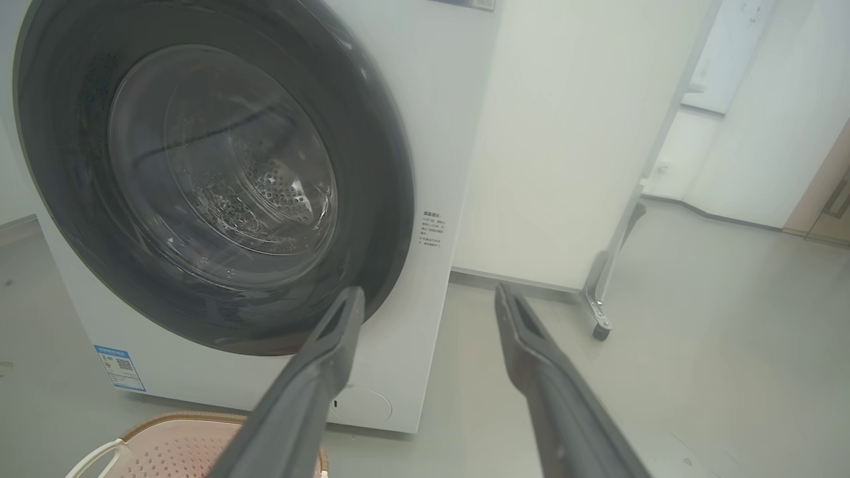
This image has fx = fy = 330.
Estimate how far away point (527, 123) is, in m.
0.838
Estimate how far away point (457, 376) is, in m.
0.748
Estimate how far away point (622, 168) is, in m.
0.876
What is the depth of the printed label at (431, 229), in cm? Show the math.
Real span ≈ 4.3 cm
Endpoints: (429, 246), (435, 212)
Apparent span = √((435 - 429)² + (246 - 212)²) = 35 px
Distance = focal length · real span / apparent span = 330 · 4.3 / 35 = 40.5 cm
